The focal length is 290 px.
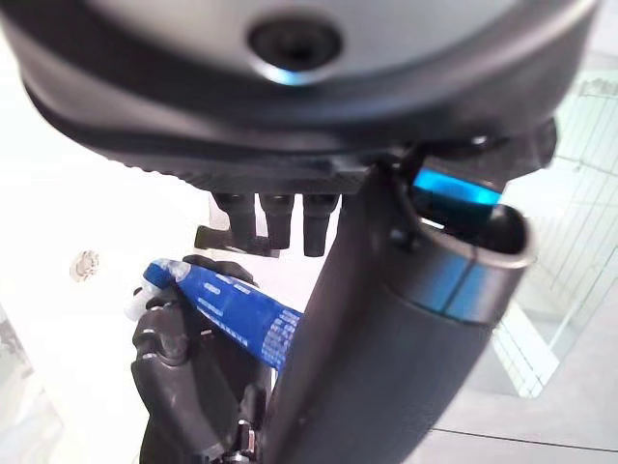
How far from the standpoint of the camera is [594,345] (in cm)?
74.6

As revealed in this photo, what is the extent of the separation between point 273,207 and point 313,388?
0.095 meters

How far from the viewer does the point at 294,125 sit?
50 mm

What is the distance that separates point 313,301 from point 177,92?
0.055 meters

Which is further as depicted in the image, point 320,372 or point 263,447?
point 263,447

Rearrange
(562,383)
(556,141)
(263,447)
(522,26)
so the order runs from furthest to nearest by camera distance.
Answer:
1. (562,383)
2. (263,447)
3. (556,141)
4. (522,26)

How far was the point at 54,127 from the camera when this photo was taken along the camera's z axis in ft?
0.204

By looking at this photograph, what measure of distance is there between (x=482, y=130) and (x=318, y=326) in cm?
5.3

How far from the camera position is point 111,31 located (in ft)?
0.141

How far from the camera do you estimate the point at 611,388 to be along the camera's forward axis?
2.434ft

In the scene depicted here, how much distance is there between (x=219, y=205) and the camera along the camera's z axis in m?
0.146

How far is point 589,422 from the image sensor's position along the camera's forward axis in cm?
76.1

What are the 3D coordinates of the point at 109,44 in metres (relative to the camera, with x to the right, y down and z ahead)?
(-0.031, -0.030, 0.044)

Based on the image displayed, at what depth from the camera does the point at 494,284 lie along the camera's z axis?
0.050 meters

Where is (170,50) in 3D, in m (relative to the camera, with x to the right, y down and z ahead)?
(-0.021, -0.029, 0.044)

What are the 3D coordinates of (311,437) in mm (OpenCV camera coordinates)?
(0, 50, 75)

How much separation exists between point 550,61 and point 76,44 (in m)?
0.073

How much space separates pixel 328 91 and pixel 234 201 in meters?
0.104

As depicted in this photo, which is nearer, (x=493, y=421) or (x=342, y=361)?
(x=342, y=361)

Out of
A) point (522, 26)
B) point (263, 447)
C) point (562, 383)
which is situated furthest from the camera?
point (562, 383)

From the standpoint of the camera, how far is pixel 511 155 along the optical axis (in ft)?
0.178

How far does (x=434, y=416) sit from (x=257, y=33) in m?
0.078
